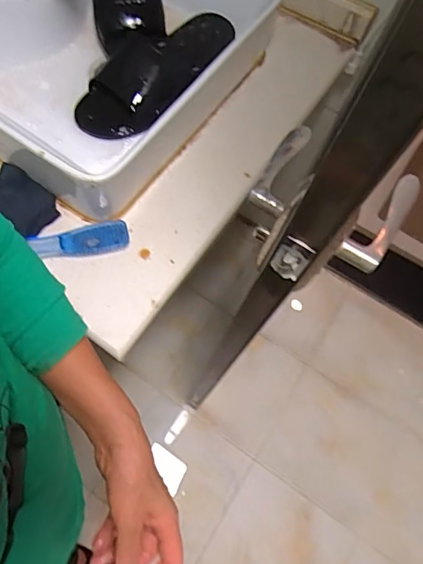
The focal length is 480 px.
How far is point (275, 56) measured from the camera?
0.844 meters

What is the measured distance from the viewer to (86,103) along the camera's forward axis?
67.9 cm

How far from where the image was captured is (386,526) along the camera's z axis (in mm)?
1286

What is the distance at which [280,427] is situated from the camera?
4.405 ft

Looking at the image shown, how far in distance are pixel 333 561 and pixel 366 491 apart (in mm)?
186

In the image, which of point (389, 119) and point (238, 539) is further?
point (238, 539)

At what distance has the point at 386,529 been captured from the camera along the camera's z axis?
4.210ft

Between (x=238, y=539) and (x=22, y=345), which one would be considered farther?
(x=238, y=539)

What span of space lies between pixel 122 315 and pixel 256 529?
88.4 cm

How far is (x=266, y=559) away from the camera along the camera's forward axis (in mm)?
1234

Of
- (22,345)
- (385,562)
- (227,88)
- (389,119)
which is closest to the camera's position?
(389,119)

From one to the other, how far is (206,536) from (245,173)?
0.955 meters

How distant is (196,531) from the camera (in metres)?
1.251

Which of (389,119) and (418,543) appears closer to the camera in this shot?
(389,119)

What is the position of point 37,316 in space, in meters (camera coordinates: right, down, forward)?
(-0.158, 0.031, 0.424)

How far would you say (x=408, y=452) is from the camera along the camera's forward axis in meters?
1.357

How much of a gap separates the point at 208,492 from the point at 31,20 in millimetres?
1125

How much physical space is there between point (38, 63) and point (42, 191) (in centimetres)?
20.7

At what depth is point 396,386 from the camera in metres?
1.429

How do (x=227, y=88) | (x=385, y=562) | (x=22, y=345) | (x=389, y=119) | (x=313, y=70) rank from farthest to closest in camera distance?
(x=385, y=562)
(x=313, y=70)
(x=227, y=88)
(x=22, y=345)
(x=389, y=119)

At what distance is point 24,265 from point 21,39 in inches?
17.18

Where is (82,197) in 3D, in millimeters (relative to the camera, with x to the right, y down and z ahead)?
(-179, -118, 641)

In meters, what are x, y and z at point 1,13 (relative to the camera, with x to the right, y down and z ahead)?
(-0.307, -0.393, 0.645)
